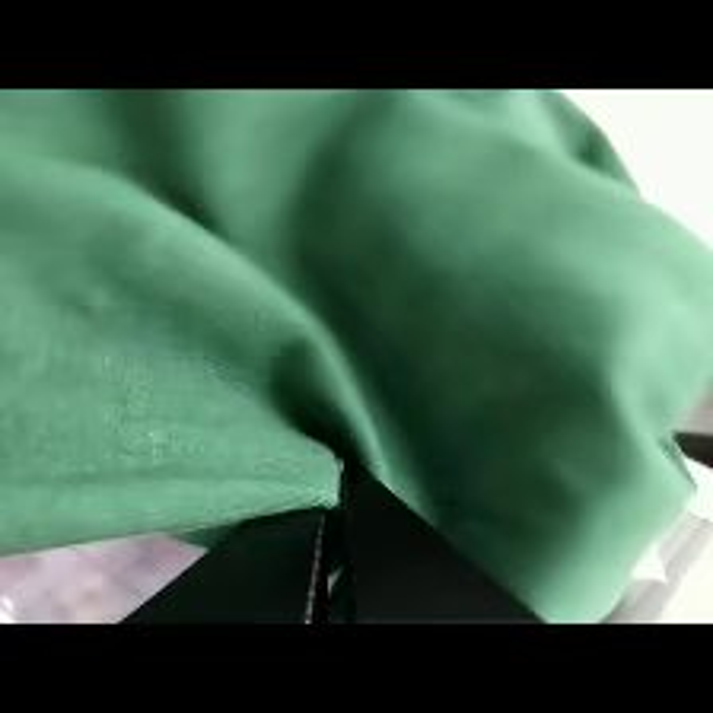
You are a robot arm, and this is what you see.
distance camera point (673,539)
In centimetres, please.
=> 51.0 centimeters
